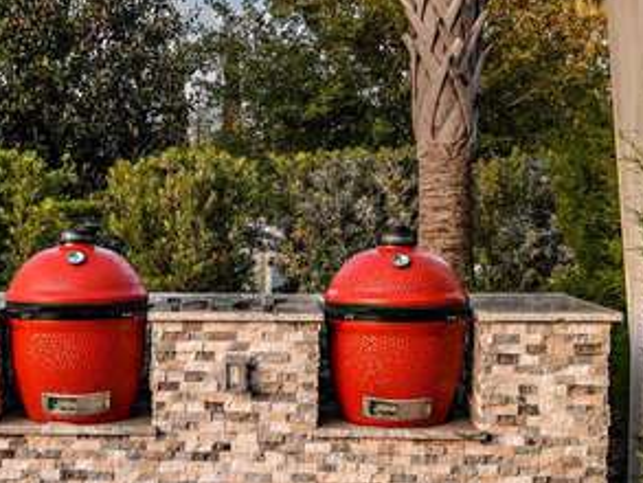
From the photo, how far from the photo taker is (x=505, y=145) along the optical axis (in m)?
15.3

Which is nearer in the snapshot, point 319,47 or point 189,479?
point 189,479

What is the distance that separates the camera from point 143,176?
8.19 metres

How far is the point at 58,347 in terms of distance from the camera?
13.6ft

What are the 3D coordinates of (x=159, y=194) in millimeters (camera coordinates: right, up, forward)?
(-1272, 369, 8067)

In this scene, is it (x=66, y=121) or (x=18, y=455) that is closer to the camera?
(x=18, y=455)

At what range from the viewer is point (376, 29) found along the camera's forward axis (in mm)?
15422

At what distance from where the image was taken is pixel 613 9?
545 cm

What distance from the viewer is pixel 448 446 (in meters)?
4.25

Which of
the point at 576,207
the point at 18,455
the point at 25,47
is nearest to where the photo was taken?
the point at 18,455

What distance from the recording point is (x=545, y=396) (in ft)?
14.0

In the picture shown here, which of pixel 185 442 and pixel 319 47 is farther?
pixel 319 47

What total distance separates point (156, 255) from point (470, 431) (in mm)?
4326

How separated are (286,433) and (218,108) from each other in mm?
12785

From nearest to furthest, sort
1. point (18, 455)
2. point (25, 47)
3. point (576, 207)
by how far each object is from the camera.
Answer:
point (18, 455), point (576, 207), point (25, 47)

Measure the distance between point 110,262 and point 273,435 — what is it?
38.6 inches

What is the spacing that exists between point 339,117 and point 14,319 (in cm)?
1201

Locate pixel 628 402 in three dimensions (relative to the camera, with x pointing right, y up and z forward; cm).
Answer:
(144, -76, 516)

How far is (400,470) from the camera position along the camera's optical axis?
4251 mm

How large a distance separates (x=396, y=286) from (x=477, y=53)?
360cm

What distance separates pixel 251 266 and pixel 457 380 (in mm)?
4577

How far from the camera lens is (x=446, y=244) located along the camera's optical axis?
24.2 ft

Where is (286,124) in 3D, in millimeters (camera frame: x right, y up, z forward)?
(-539, 1788, 15808)
